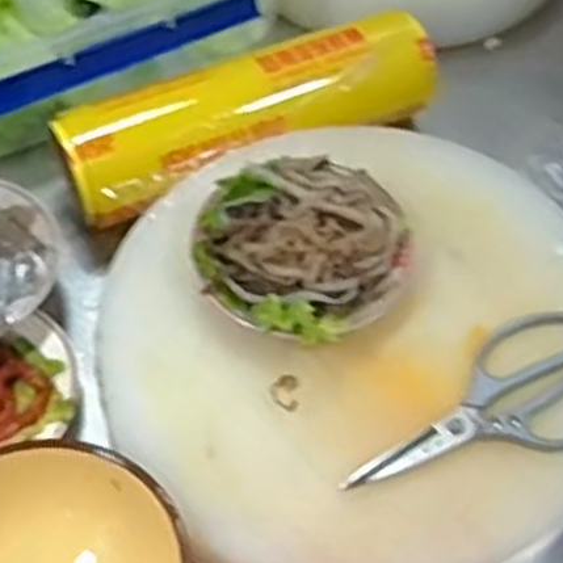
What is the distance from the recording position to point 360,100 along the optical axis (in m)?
0.771

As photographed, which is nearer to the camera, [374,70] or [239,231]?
[239,231]

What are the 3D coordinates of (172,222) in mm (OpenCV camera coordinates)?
(-77, -42, 690)

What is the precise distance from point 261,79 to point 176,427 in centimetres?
28.5

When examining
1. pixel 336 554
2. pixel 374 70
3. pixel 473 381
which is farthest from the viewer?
pixel 374 70

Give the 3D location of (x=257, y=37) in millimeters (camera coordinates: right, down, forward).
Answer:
(-21, -221, 873)

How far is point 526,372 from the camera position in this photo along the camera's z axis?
2.038 ft

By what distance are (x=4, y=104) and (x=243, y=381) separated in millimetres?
294

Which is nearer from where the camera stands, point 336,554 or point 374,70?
point 336,554

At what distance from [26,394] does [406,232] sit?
0.280 meters

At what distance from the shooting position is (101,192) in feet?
2.327

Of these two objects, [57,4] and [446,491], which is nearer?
[446,491]

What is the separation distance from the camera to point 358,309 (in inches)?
24.41

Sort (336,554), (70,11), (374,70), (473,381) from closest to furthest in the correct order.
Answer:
(336,554) → (473,381) → (374,70) → (70,11)

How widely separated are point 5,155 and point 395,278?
1.180ft

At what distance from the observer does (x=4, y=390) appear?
2.200ft

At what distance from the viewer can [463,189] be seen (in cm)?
70.2

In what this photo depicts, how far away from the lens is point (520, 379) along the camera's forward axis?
0.618 metres

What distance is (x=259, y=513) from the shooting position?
0.582m

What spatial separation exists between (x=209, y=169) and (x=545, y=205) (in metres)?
0.248

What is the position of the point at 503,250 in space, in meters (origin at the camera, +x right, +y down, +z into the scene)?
(0.161, -0.023, 0.690)

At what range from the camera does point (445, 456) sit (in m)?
0.590

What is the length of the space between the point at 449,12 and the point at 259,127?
253 millimetres
